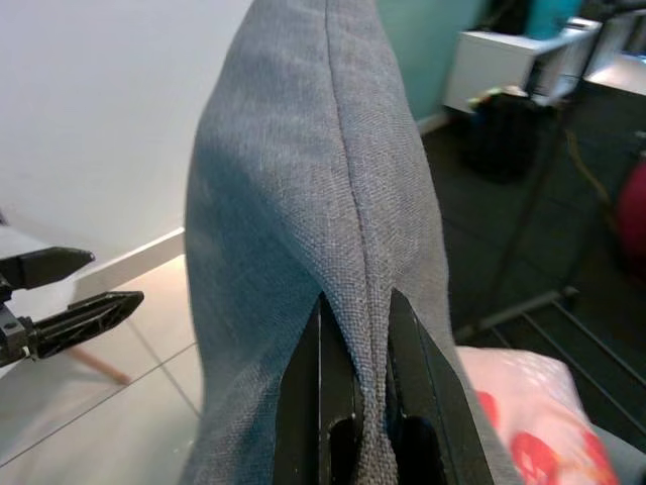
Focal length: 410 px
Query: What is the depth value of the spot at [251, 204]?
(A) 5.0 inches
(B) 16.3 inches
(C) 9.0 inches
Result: (A) 5.0 inches
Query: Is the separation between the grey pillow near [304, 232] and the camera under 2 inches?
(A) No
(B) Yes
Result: (A) No
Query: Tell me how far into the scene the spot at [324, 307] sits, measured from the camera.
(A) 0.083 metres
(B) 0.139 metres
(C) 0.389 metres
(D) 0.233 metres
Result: (A) 0.083 metres
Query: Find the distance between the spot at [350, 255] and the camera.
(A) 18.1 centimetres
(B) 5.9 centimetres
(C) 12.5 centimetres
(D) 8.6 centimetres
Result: (D) 8.6 centimetres
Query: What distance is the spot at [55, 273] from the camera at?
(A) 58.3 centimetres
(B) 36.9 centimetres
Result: (B) 36.9 centimetres
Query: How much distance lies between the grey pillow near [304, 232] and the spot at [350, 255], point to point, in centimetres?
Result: 1.4 centimetres
